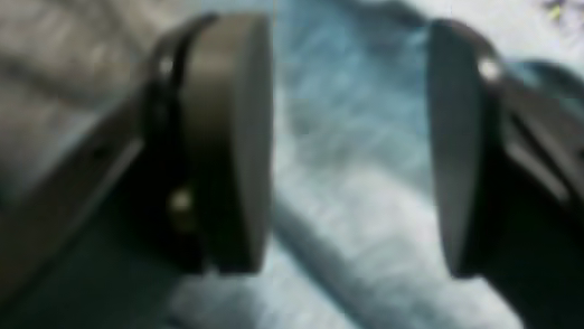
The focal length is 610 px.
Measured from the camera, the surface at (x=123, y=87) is 14.3 cm away.
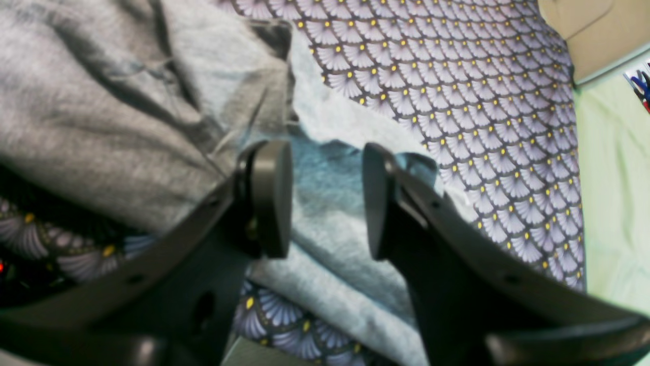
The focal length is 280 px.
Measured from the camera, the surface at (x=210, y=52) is 15.6 cm away.
